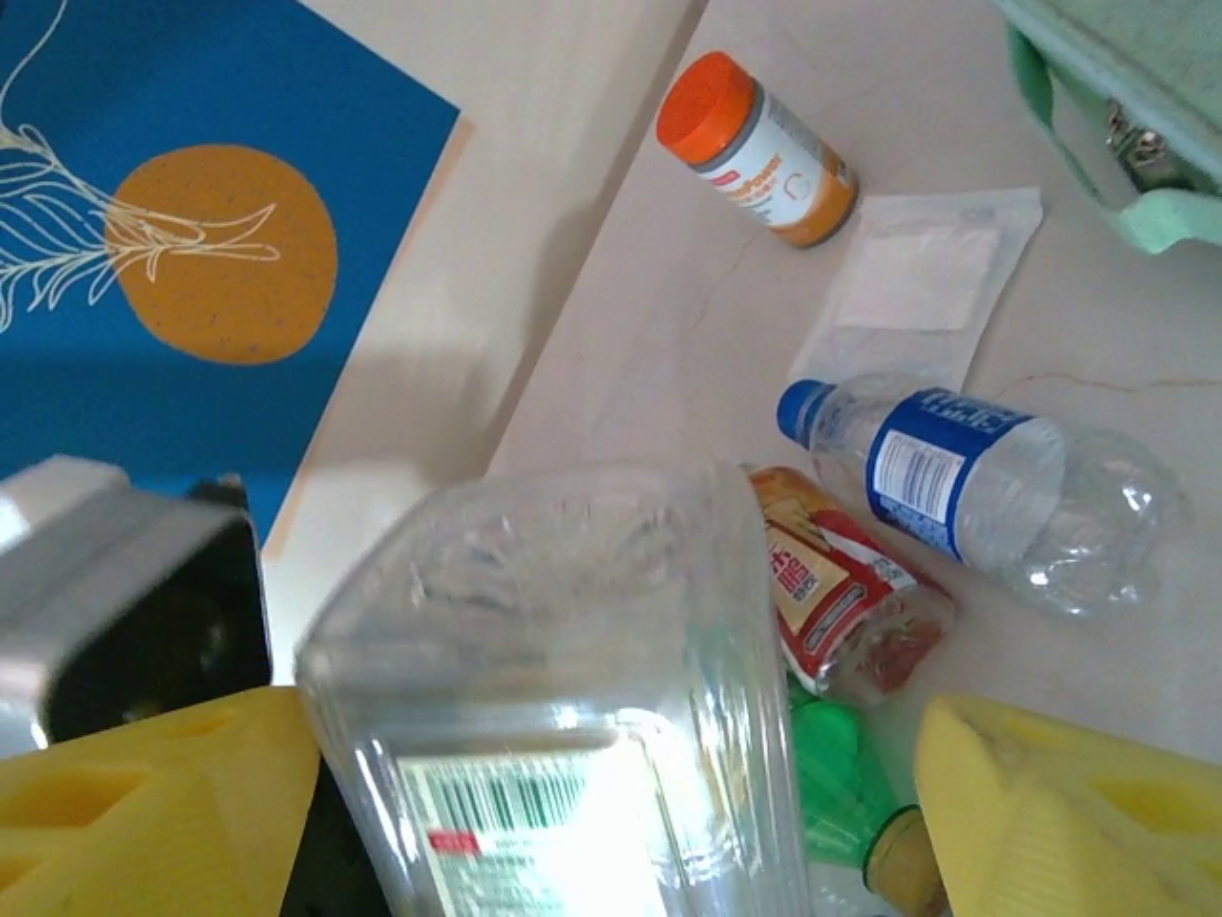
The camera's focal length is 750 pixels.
Can you work out the 3D position of the mint-green pouch relative to the camera? Please use x right, y down, z forward and give the numbers in centimeters. -> (15.7, -11.7, 21.6)
